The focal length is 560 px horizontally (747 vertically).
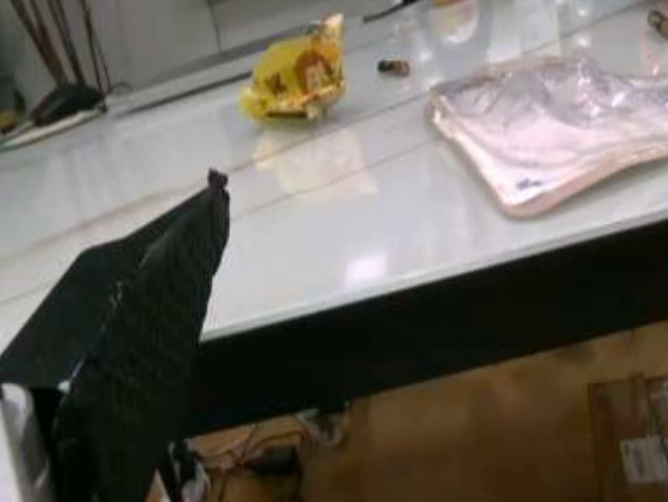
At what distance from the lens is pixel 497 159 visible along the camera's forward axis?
266 mm

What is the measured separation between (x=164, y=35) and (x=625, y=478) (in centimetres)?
244.5

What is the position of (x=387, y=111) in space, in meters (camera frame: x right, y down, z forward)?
(0.041, -0.078, 0.411)

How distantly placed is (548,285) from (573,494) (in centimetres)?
104.0

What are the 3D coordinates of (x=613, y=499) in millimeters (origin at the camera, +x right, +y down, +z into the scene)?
(423, 282, 816)

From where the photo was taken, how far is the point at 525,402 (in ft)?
4.39

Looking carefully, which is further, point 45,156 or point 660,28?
point 45,156

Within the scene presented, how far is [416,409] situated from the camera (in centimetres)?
144.4

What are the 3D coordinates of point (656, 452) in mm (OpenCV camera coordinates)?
(511, 241, 842)

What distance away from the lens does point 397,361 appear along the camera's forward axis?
241 millimetres

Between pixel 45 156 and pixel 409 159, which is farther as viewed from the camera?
pixel 45 156

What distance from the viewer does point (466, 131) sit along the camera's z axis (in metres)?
0.31

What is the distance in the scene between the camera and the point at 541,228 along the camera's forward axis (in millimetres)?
215

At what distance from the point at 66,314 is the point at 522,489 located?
1216 millimetres

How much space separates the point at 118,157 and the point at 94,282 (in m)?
0.50

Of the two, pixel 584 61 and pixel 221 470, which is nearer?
pixel 584 61

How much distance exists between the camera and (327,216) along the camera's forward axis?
11.58 inches

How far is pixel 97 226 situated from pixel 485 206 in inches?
10.66

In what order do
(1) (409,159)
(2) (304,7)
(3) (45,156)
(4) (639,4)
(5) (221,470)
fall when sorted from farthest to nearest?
(2) (304,7) > (5) (221,470) > (3) (45,156) > (4) (639,4) > (1) (409,159)

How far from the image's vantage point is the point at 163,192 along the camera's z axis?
41.4 cm

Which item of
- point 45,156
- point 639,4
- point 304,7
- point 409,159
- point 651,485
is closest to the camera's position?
point 409,159

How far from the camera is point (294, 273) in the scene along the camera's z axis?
0.836 ft

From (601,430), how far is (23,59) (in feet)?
9.42
